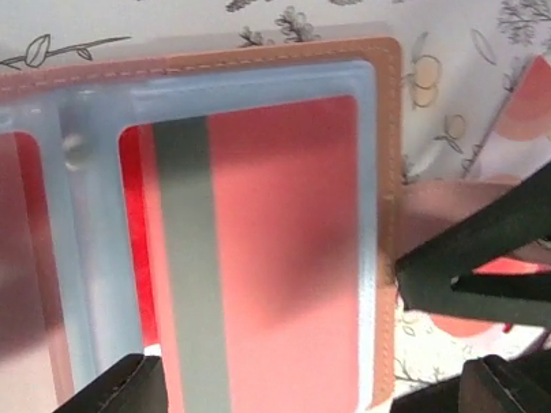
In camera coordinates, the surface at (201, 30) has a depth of 5 inches.
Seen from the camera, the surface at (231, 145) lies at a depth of 5 inches.
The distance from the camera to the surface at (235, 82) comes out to 5 inches.
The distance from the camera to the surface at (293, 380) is 6 inches.
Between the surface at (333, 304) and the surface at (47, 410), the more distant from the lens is the surface at (333, 304).
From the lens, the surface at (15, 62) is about 4 inches away.
